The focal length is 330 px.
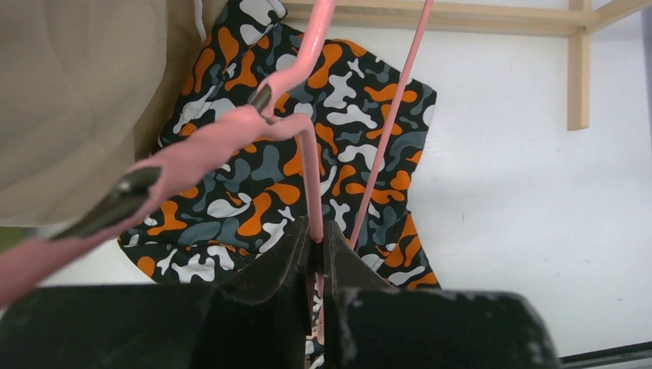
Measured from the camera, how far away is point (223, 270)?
1.234 feet

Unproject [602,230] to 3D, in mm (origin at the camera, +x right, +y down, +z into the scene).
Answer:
(389, 60, 472)

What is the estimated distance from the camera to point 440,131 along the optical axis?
43.9 centimetres

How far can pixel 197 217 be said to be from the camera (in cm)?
39.2

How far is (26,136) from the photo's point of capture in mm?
141

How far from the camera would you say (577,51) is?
44.6 cm

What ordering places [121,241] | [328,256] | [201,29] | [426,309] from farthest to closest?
[121,241] > [201,29] > [328,256] > [426,309]

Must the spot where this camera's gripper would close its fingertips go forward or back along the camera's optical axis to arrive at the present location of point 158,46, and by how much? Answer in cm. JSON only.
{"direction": "forward", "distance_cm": 7.8}

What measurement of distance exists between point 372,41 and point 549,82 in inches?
10.06

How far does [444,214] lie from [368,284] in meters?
0.390

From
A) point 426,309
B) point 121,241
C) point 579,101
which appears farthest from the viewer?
point 579,101

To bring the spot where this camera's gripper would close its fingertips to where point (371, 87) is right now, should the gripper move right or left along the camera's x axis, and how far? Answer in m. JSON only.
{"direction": "right", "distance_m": 0.056}

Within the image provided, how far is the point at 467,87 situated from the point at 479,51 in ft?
0.170

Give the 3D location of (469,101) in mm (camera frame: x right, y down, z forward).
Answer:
(185, -117, 443)

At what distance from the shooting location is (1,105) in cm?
12.1

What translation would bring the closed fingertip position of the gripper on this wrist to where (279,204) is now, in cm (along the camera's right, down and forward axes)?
(-5.7, 0.3, 25.5)

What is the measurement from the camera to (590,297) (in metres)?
0.472

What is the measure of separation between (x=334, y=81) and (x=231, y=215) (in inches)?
7.98

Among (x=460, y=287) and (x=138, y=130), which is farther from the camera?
(x=460, y=287)

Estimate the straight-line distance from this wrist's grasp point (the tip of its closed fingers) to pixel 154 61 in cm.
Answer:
17.7

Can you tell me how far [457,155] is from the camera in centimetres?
44.3

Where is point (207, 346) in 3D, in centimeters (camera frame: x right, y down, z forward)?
(-1.2, 1.6, 3.3)

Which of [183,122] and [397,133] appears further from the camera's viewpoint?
[397,133]

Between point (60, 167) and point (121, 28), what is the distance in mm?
82

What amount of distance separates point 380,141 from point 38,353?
0.402 meters

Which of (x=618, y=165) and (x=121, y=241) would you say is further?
(x=618, y=165)

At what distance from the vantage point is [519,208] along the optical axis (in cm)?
45.5
